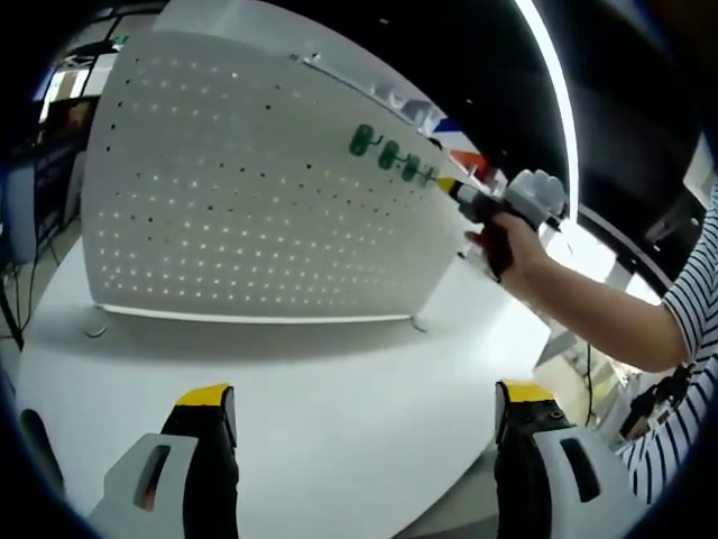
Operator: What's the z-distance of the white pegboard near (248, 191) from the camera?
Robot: 24.6 centimetres, roughly.
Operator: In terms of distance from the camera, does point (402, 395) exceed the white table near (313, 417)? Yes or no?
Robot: Yes.
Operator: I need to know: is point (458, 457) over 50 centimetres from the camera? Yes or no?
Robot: No.
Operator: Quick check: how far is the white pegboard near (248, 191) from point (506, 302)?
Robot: Approximately 160.8 centimetres.
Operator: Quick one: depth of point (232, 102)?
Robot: Roughly 17.3 centimetres.
